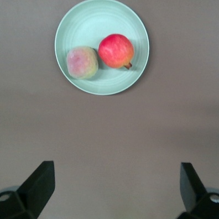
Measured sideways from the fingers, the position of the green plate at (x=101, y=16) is 6.2 cm to the left.
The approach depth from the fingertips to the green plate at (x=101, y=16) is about 37.9 cm.
